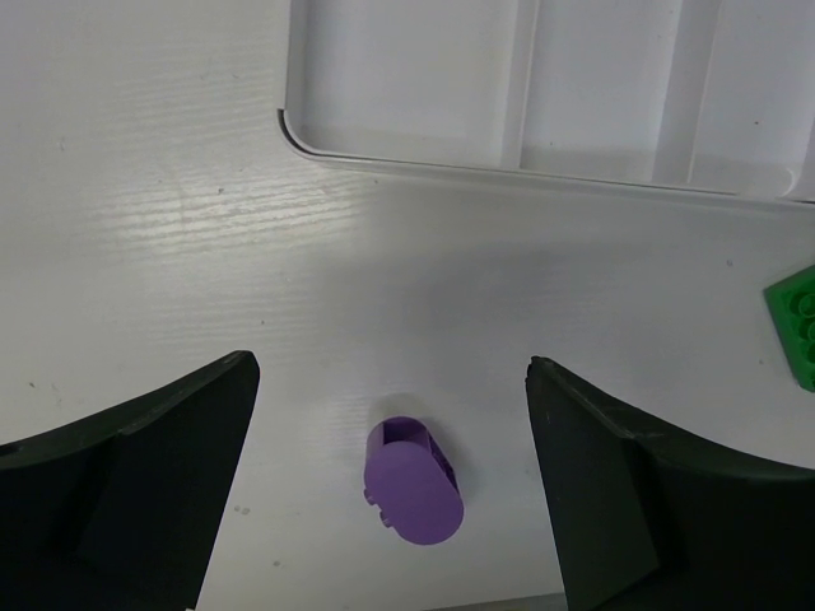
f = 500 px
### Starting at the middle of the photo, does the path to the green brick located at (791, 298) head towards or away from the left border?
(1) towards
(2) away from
2

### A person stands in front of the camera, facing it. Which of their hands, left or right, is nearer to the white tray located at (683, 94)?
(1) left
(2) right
1

